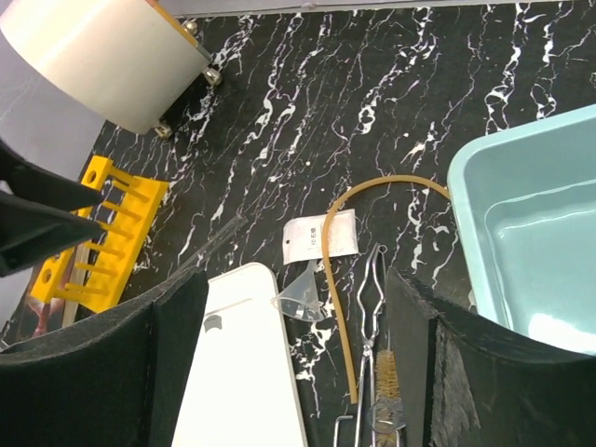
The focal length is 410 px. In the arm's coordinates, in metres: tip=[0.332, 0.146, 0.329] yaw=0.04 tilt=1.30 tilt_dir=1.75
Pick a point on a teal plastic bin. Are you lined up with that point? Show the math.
Teal plastic bin: pixel (589, 251)
Spot straight below the gripper: (441, 348)
Offset right in the picture ≈ 0.147 m
Offset up in the picture ≈ 0.078 m
Picture right, in the arm's axes = (cos(yaw), sin(yaw)) = (cos(0.04), sin(0.04)) = (0.999, 0.040)
Picture up, in the arm's axes = (-sin(yaw), cos(yaw)) = (-0.040, 0.999)
Move = offset right * picture right + offset up * picture up = 0.147 * (0.999, 0.040) + 0.078 * (-0.040, 0.999) = (0.144, 0.084) m
New position = tip + move = (0.332, 0.146) + (0.144, 0.084) = (0.476, 0.230) m
Distance to move = sqrt(0.144^2 + 0.084^2) = 0.167 m
Lined up (within 0.02 m)? 0.167 >= 0.02, so no
